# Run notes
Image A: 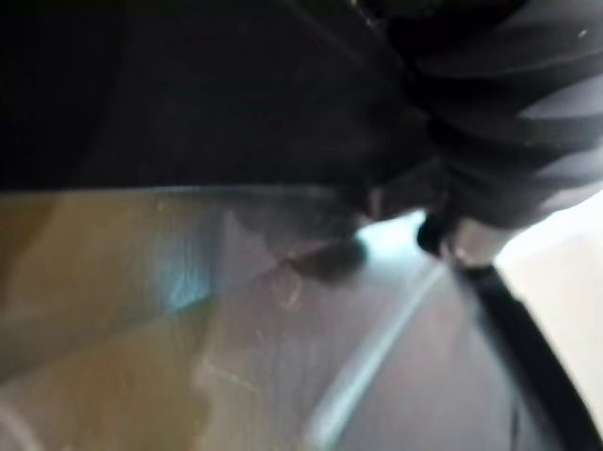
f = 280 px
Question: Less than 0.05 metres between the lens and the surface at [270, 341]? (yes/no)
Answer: no

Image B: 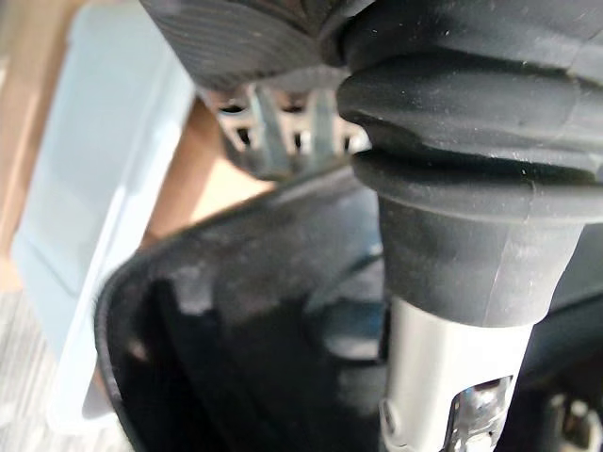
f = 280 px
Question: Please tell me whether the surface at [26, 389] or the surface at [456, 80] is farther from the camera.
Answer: the surface at [26, 389]

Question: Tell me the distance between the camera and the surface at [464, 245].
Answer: 0.064 metres

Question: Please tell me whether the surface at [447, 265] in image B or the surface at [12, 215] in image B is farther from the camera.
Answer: the surface at [12, 215] in image B

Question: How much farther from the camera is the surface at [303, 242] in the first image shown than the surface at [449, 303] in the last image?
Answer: 0.023 metres

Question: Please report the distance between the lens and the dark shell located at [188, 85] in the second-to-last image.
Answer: 0.054 metres

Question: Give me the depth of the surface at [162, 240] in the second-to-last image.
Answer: 0.066 metres

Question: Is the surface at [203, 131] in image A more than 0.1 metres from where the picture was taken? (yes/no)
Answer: no

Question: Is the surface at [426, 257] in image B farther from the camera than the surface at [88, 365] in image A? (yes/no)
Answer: yes

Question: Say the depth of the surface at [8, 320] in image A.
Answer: 0.044 metres

